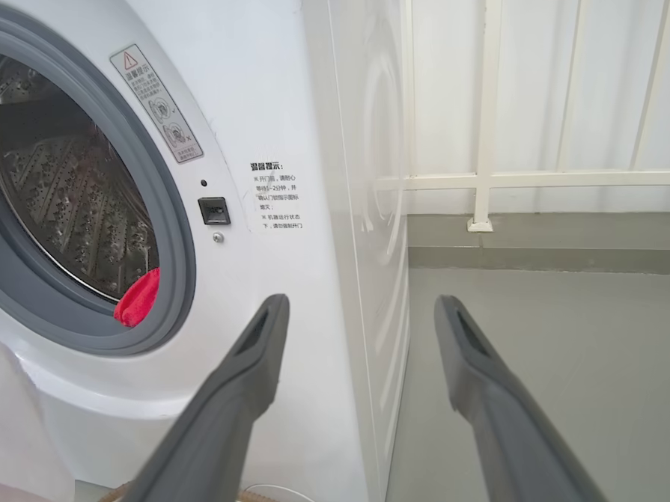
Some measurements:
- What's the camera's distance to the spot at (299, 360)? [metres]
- 0.299 m
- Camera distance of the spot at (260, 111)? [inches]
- 8.3 in
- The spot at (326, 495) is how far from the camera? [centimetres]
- 38.4 cm
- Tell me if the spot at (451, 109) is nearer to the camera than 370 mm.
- No
